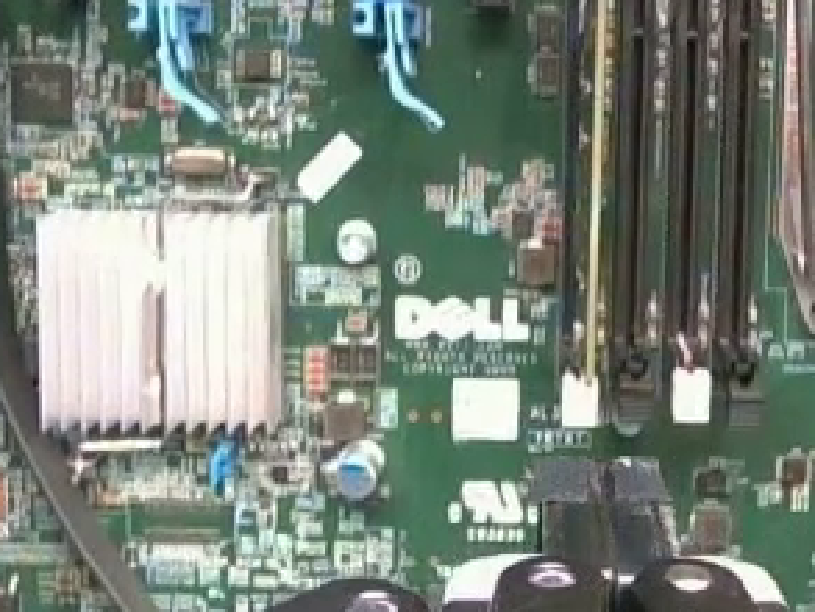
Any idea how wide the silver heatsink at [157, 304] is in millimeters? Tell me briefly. Approximately 45 mm.
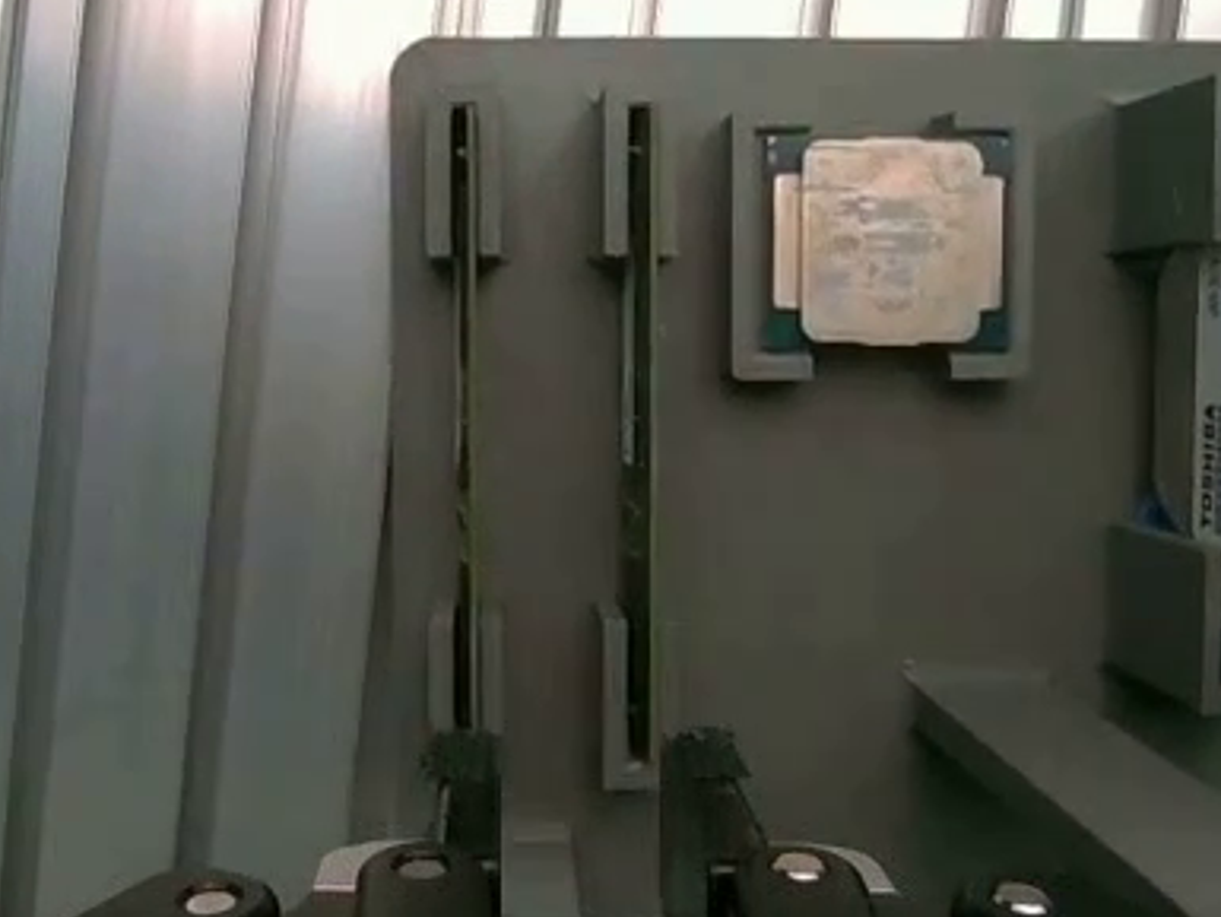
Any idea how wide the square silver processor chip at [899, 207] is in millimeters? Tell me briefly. Approximately 43 mm.
